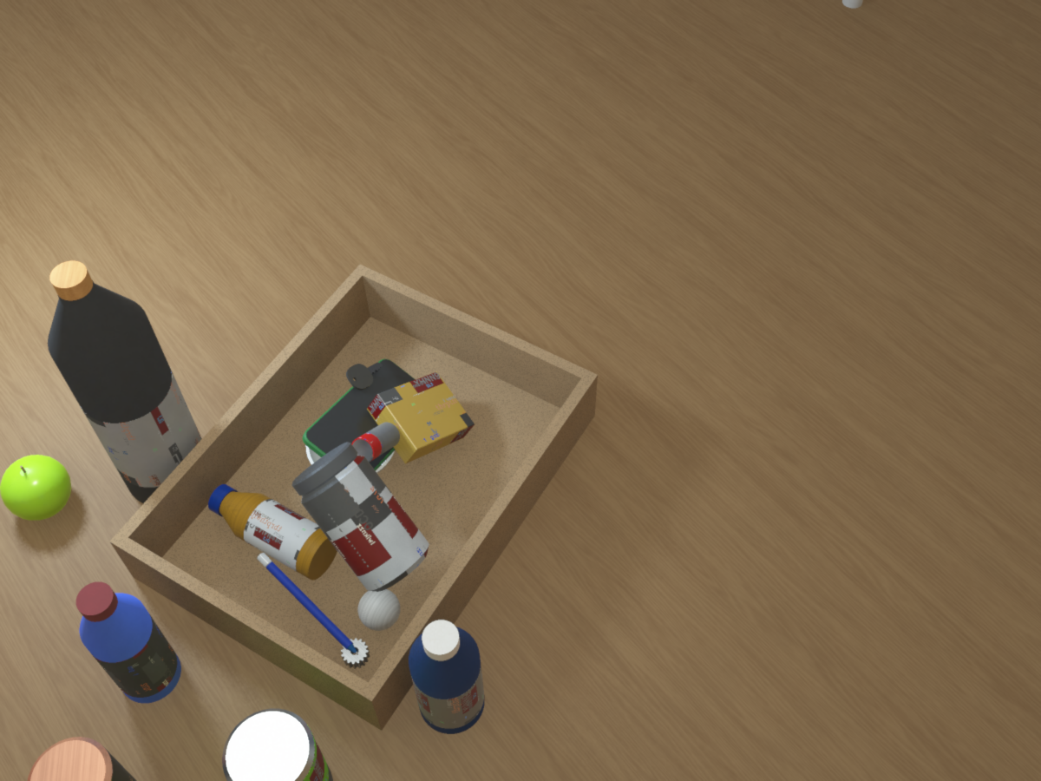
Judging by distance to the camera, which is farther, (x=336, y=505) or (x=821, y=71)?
(x=821, y=71)

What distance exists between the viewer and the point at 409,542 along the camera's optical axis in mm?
1040

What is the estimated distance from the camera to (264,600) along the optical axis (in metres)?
1.100

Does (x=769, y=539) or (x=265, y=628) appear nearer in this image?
(x=265, y=628)

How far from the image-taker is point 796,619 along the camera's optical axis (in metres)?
1.084

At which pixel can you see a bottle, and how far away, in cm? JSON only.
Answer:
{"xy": [120, 379], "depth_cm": 99.3}

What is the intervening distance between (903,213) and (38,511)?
3.418ft

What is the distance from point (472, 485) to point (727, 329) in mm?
352

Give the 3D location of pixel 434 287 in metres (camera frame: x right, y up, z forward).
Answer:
(-0.101, 0.121, 1.332)

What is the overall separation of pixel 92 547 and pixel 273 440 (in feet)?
0.685

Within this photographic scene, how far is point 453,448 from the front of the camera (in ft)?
3.930

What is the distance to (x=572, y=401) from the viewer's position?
3.750ft

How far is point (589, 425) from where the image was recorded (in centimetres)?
121.6

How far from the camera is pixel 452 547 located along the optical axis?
113.0 centimetres

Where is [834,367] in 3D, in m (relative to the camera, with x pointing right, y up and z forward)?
(0.349, 0.025, 1.256)

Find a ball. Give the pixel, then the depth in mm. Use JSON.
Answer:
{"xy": [379, 609], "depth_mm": 1051}

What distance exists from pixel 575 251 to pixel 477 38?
42.4 cm

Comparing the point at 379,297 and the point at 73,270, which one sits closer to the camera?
the point at 73,270

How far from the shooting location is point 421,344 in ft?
4.197
